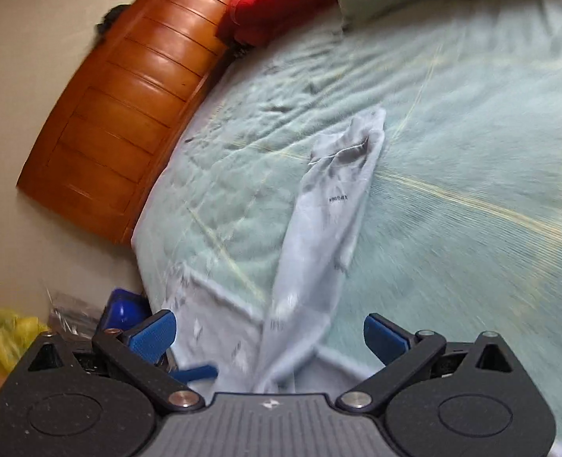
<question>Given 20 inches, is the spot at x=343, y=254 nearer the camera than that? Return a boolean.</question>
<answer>true</answer>
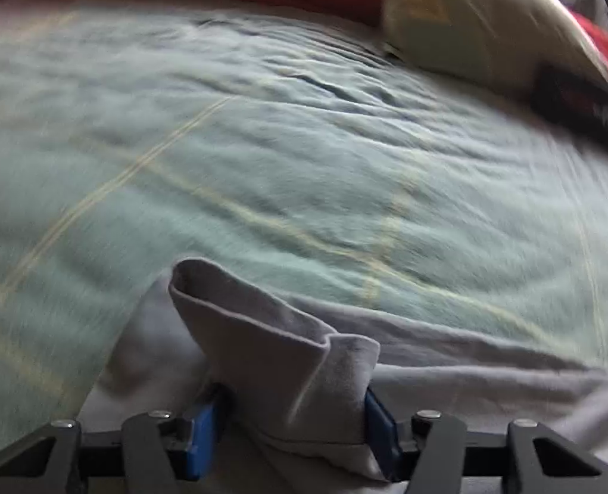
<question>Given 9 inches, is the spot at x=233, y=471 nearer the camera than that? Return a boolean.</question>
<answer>true</answer>
